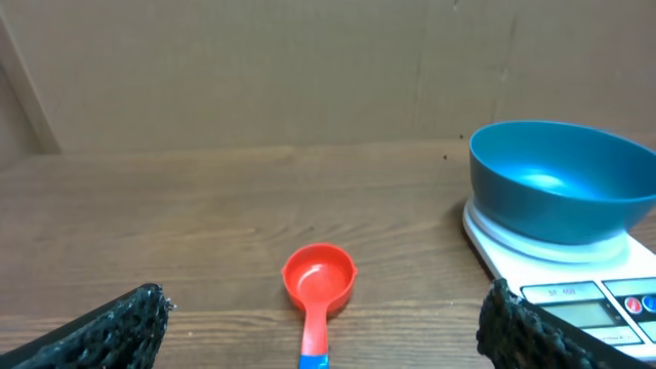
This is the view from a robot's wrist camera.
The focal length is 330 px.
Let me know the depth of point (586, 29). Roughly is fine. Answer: about 53 centimeters
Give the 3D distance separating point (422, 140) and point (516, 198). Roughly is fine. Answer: about 33 centimeters
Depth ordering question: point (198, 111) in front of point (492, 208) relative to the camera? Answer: no
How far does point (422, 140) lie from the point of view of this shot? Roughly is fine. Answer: about 61 centimeters
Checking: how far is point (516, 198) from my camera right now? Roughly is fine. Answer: about 29 centimeters
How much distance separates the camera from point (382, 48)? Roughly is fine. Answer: about 54 centimeters
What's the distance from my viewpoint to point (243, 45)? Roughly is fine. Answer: about 53 centimeters
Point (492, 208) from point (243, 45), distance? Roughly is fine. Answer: about 44 centimeters
